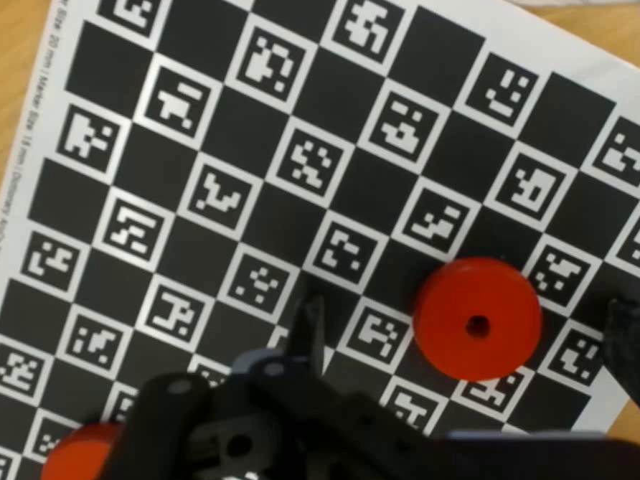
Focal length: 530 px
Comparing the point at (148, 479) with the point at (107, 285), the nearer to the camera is the point at (148, 479).
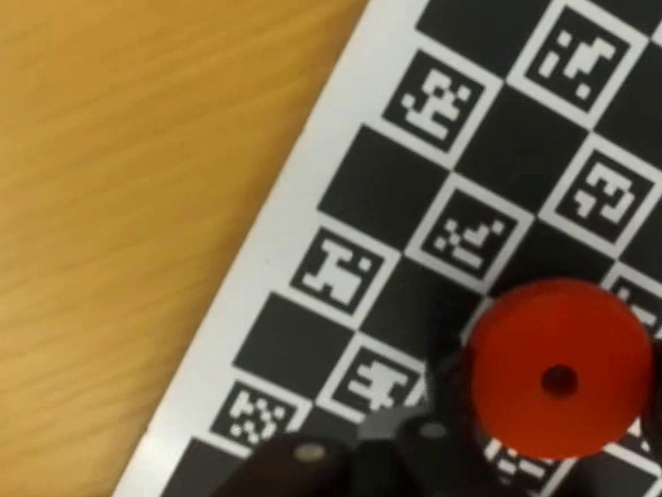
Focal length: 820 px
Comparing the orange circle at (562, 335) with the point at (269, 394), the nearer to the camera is the orange circle at (562, 335).
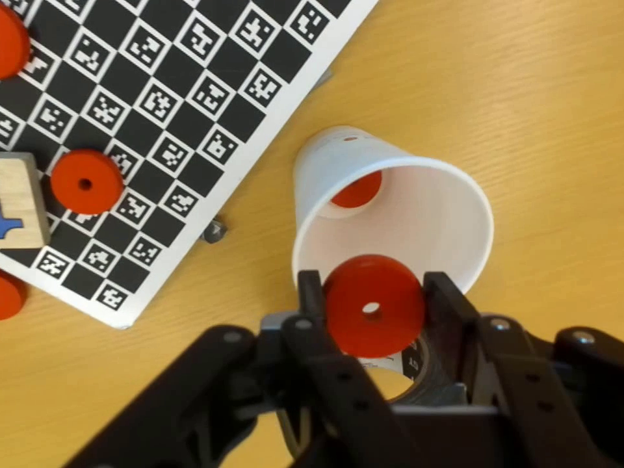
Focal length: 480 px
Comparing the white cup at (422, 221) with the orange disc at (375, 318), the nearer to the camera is the orange disc.
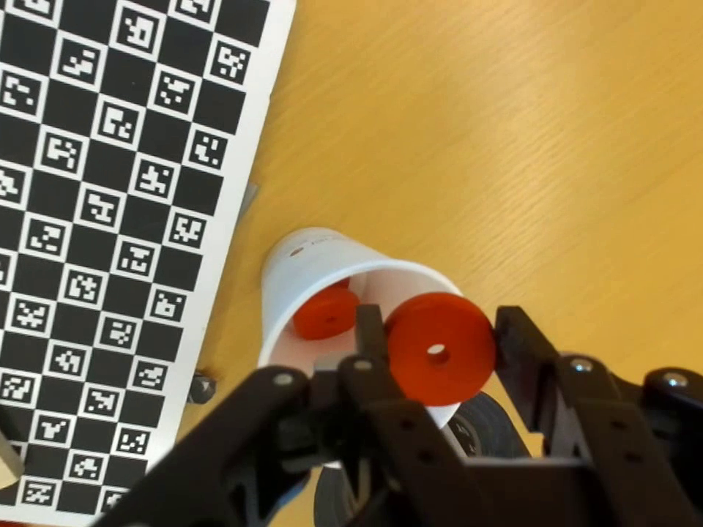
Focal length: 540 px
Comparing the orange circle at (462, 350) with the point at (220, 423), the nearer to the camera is the point at (220, 423).
